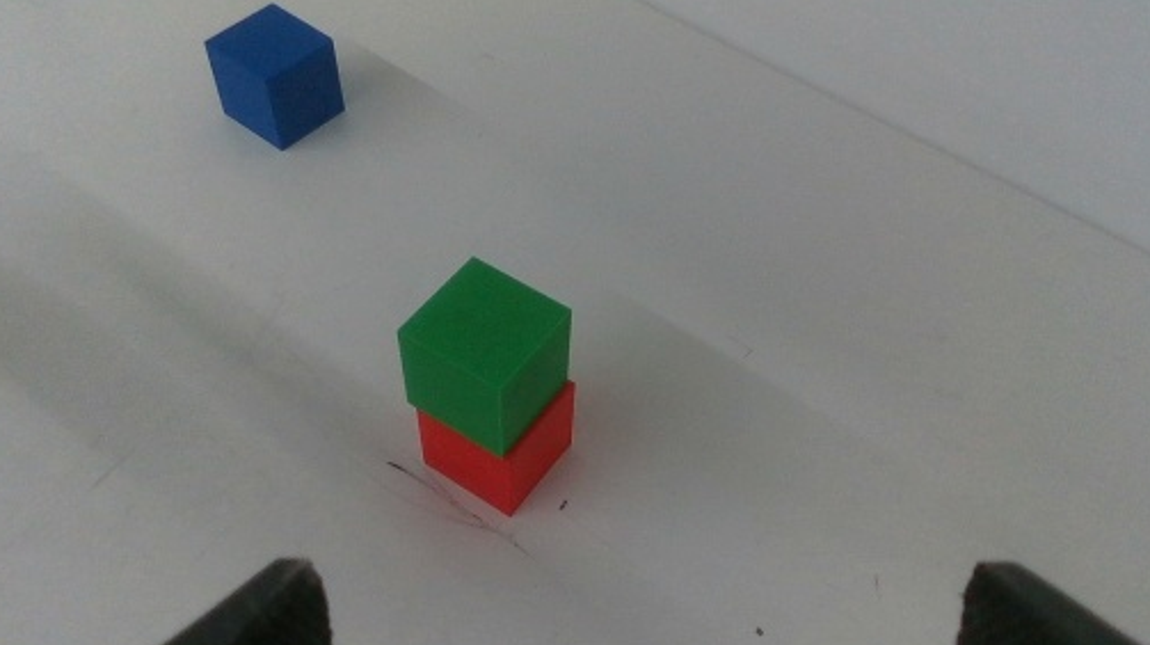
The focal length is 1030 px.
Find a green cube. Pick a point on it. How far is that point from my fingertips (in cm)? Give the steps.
Where the fingertips would meet: at (650, 628), depth ~ 11.9 cm
Green cube: at (488, 332), depth ~ 40.9 cm
Forward = object depth - fingertip depth = 40.9 - 11.9 = 29.0 cm
Right of the fingertips ~ -4.8 cm
Down from the fingertips ~ -3.9 cm
Distance = sqrt(forward**2 + right**2 + down**2) = sqrt(29.0**2 + (-4.8)**2 + (-3.9)**2) = 29.7 cm
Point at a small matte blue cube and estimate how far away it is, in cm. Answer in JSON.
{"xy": [275, 60], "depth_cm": 56.6}
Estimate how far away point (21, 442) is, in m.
0.490
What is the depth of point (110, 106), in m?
0.618
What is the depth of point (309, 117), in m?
0.602
